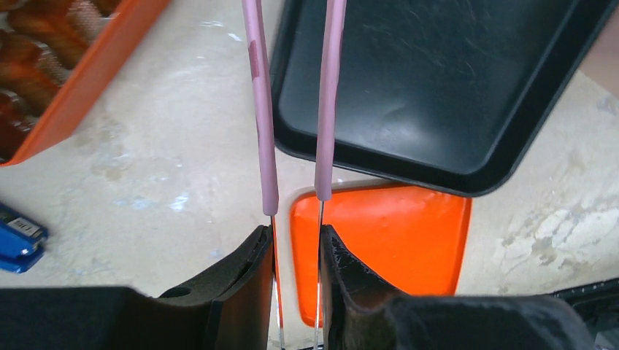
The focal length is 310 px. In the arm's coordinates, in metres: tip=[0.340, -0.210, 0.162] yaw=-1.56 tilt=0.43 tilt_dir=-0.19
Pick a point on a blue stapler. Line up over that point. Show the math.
Blue stapler: at (22, 232)
Spot straight below the gripper: (290, 148)
Offset right in the picture: about -0.243 m
Offset up in the picture: about -0.076 m
Picture right, in the arm's axes = (cos(yaw), sin(yaw)) = (cos(-1.56), sin(-1.56)) = (0.011, -1.000)
Picture up, in the arm's axes = (-sin(yaw), cos(yaw)) = (1.000, 0.011)
Move = offset right * picture right + offset up * picture up = -0.243 * (0.011, -1.000) + (-0.076) * (1.000, 0.011) = (-0.079, 0.242) m
New position = tip + move = (0.340, -0.210) + (-0.079, 0.242) = (0.261, 0.032) m
Length of the move = sqrt((-0.079)^2 + 0.242^2) = 0.255 m
Lined up before the move (within 0.02 m)? 0.255 >= 0.02, so no
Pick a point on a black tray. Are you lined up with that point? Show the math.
Black tray: at (458, 65)
Spot straight below the gripper: (290, 148)
Offset right in the picture: about 0.146 m
Offset up in the picture: about 0.064 m
Picture right, in the arm's axes = (cos(yaw), sin(yaw)) = (cos(-1.56), sin(-1.56)) = (0.011, -1.000)
Picture up, in the arm's axes = (-sin(yaw), cos(yaw)) = (1.000, 0.011)
Move = offset right * picture right + offset up * picture up = 0.146 * (0.011, -1.000) + 0.064 * (1.000, 0.011) = (0.066, -0.145) m
New position = tip + move = (0.340, -0.210) + (0.066, -0.145) = (0.406, -0.355) m
Length of the move = sqrt(0.066^2 + (-0.145)^2) = 0.159 m
Lined up (within 0.02 m)? 0.159 >= 0.02, so no
